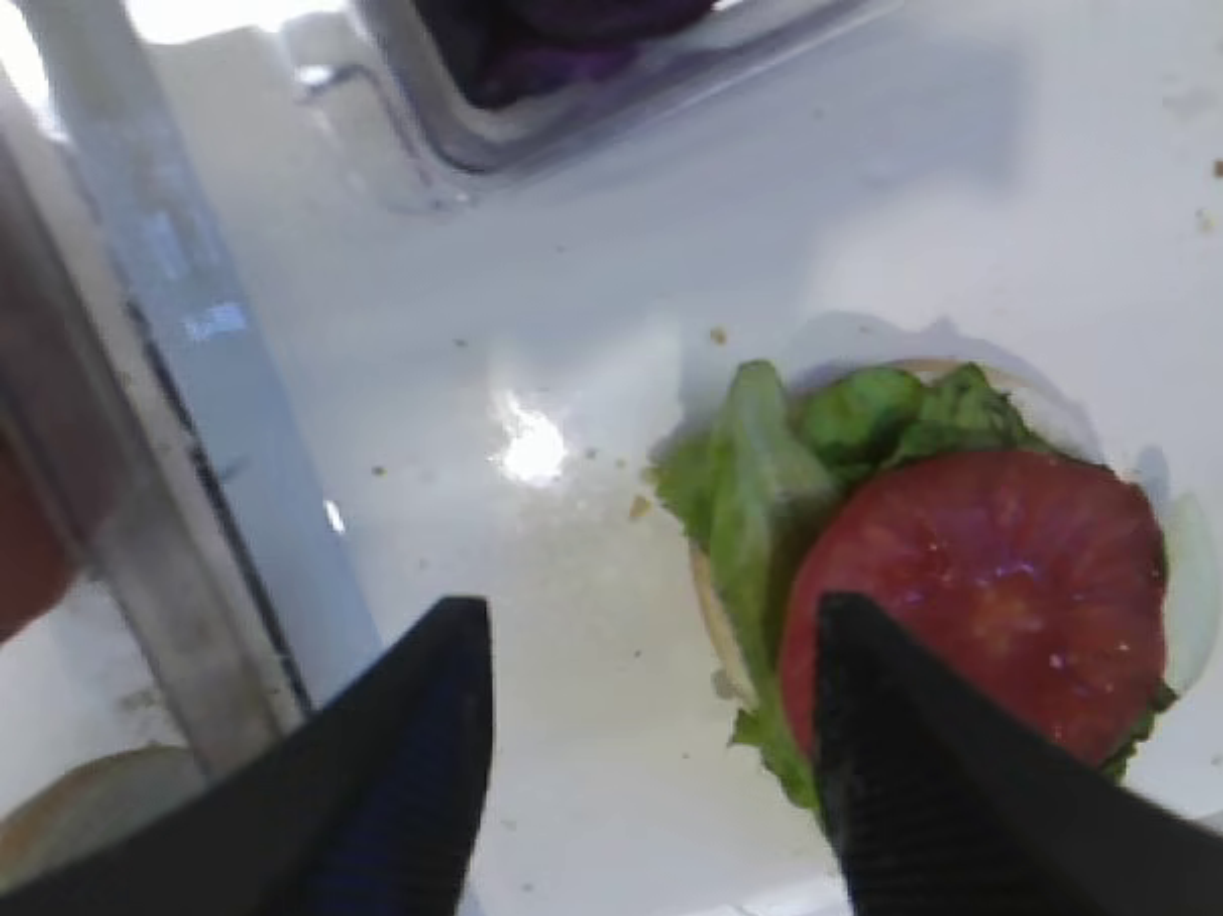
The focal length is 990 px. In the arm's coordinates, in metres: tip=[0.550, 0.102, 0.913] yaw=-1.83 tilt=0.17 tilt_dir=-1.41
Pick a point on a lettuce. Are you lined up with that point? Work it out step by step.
Lettuce: at (755, 495)
Going straight down, the gripper lands at: (585, 461)
Gap right in the image ≈ 0.026 m
Gap up in the image ≈ 0.003 m
Image right, in the arm's axes = (cos(yaw), sin(yaw)) = (cos(-1.83), sin(-1.83)) = (-0.256, -0.967)
Image up, in the arm's axes = (-sin(yaw), cos(yaw)) = (0.967, -0.256)
Move = gap right · image right + gap up · image up = 0.026 · (-0.256, -0.967) + 0.003 · (0.967, -0.256) = (-0.004, -0.026) m
Goal = tip + move = (0.550, 0.102) + (-0.004, -0.026) = (0.546, 0.076) m
Length of the move = √((-0.004)² + (-0.026)²) = 0.026 m
Lined up (within 0.02 m)? 0.026 ≥ 0.02, so no
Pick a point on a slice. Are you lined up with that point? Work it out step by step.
Slice: at (977, 598)
Going straight down, the gripper lands at: (585, 461)
Gap right in the image ≈ 0.064 m
Gap up in the image ≈ -0.015 m
Image right, in the arm's axes = (cos(yaw), sin(yaw)) = (cos(-1.83), sin(-1.83)) = (-0.256, -0.967)
Image up, in the arm's axes = (-sin(yaw), cos(yaw)) = (0.967, -0.256)
Move = gap right · image right + gap up · image up = 0.064 · (-0.256, -0.967) + (-0.015) · (0.967, -0.256) = (-0.031, -0.058) m
Goal = tip + move = (0.550, 0.102) + (-0.031, -0.058) = (0.519, 0.044) m
Length of the move = √((-0.031)² + (-0.058)²) = 0.066 m
Lined up (within 0.02 m)? 0.066 ≥ 0.02, so no
